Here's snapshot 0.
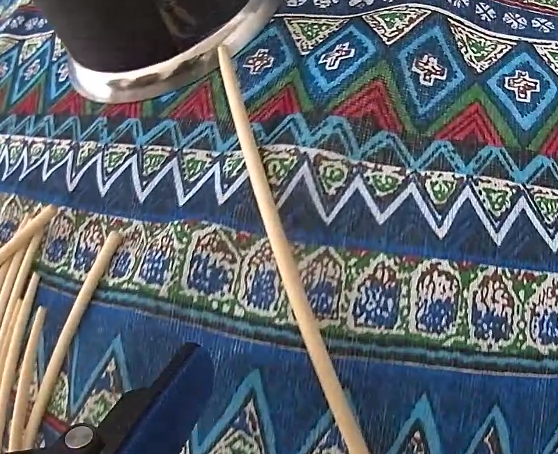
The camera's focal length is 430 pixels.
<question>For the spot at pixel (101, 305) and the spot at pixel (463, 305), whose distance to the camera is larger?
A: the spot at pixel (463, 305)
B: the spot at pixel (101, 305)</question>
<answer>B: the spot at pixel (101, 305)</answer>
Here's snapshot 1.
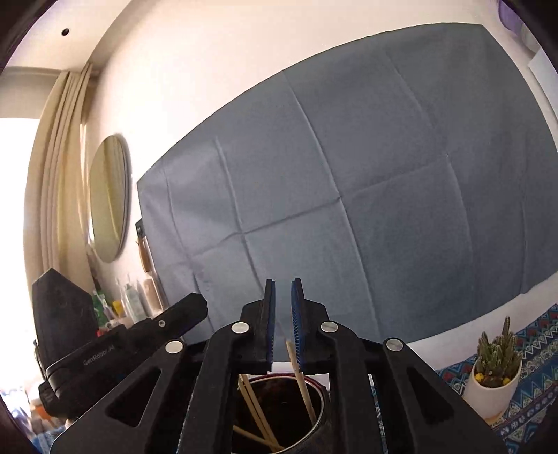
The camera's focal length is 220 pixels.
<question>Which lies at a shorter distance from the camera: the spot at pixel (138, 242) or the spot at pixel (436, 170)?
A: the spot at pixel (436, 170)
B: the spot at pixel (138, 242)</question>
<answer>A: the spot at pixel (436, 170)</answer>
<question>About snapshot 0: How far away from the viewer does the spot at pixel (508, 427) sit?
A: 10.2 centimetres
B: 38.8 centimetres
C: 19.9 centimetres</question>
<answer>A: 10.2 centimetres</answer>
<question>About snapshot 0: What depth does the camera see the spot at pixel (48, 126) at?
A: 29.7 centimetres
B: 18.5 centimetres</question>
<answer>B: 18.5 centimetres</answer>
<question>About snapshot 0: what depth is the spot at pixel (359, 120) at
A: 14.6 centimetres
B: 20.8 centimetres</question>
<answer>A: 14.6 centimetres</answer>
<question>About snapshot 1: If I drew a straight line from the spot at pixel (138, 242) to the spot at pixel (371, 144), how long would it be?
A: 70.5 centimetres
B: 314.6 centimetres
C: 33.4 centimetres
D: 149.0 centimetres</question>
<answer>A: 70.5 centimetres</answer>
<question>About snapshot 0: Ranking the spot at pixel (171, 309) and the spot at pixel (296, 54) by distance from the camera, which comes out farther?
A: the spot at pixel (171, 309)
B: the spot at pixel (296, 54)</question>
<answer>B: the spot at pixel (296, 54)</answer>
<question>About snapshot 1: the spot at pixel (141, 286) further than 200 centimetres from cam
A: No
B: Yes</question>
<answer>A: No</answer>
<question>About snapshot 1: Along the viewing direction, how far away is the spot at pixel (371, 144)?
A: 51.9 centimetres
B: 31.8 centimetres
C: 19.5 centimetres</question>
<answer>B: 31.8 centimetres</answer>
